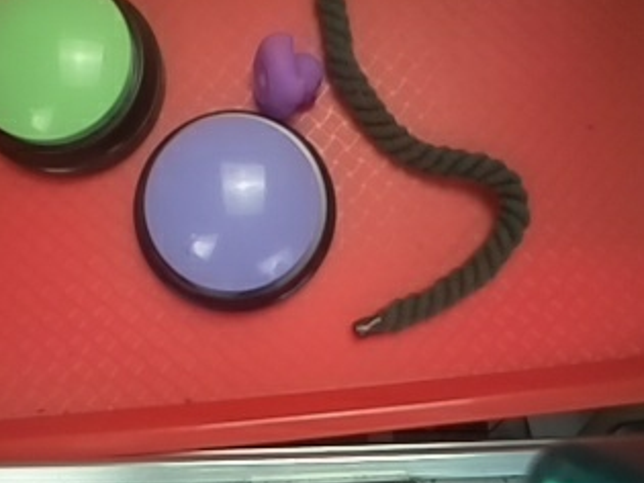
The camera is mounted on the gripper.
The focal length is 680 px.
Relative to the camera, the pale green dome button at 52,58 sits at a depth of 10.6 inches.
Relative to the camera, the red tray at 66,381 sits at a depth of 11.7 inches.
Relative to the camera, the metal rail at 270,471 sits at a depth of 11.1 inches.
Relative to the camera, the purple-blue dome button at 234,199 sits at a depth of 10.5 inches.
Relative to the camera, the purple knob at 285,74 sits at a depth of 10.8 inches.
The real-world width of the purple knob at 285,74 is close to 1.1 inches.
